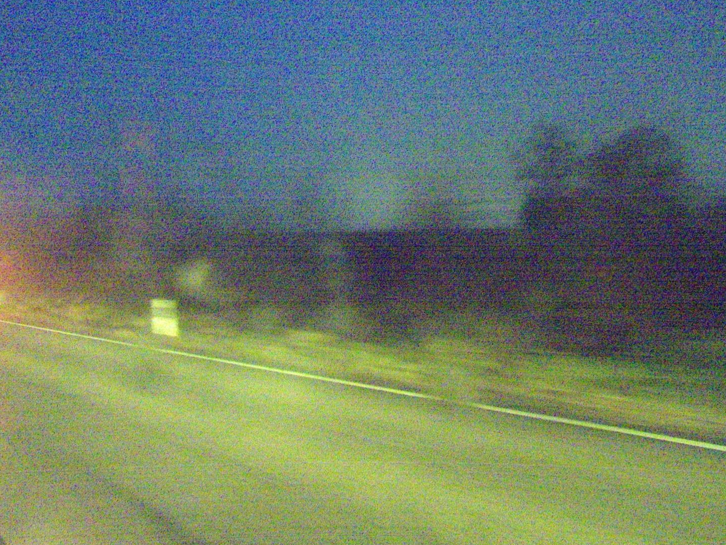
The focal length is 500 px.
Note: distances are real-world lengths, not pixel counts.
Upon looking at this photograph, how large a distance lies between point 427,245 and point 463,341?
8.10 feet

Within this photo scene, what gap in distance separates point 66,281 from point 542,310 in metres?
25.1

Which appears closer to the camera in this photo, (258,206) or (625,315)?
(625,315)

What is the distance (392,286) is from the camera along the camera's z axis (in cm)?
1174

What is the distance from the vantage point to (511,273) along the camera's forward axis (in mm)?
9928

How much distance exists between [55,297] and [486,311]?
1056 inches

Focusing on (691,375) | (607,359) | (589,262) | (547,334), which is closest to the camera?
(691,375)

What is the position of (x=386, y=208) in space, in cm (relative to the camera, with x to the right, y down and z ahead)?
(58, -151, 1211)

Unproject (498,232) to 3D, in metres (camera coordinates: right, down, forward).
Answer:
(2.71, -0.78, 10.01)

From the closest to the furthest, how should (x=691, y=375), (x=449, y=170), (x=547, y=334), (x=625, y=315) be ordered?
(x=691, y=375), (x=625, y=315), (x=547, y=334), (x=449, y=170)

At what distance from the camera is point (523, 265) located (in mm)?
9727

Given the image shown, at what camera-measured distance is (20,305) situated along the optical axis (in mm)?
29433

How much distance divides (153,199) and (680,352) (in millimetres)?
19118

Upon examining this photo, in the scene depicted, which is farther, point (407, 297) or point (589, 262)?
point (407, 297)

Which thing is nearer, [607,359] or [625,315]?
[607,359]

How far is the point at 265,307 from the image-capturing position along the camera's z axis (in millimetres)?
15457

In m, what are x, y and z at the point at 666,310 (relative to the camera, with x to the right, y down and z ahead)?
(5.14, 0.62, 8.45)

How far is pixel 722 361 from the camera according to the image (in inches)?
271

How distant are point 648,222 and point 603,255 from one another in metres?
0.88

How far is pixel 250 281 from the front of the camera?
17.2m

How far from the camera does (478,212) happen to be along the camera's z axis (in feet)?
33.7

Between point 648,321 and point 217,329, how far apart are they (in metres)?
11.3

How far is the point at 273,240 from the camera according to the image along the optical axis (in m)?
15.4
